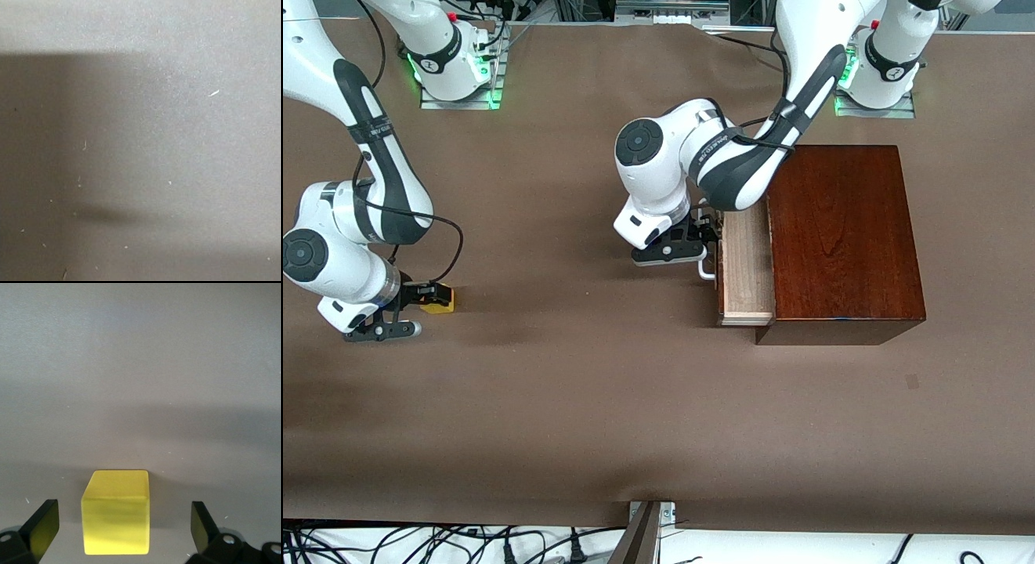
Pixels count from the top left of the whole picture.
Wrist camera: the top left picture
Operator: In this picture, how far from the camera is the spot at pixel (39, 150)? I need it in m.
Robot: ~0.274 meters
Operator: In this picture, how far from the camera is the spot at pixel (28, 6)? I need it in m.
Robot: ~0.279 meters
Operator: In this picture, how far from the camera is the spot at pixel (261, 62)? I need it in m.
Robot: ~0.247 meters
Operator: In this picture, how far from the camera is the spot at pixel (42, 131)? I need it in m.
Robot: ~0.274 meters
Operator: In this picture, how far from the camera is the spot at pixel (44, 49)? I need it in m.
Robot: ~0.275 meters
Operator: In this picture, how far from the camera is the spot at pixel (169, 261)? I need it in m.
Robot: ~0.254 meters
